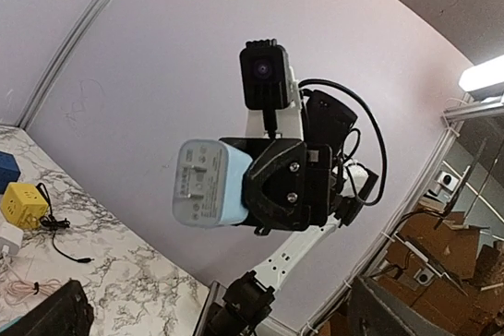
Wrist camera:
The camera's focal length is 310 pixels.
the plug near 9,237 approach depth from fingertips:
222 mm
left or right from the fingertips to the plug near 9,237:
Left
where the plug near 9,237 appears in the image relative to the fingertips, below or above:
Above
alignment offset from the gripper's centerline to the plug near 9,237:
Left by 311 mm / down by 208 mm
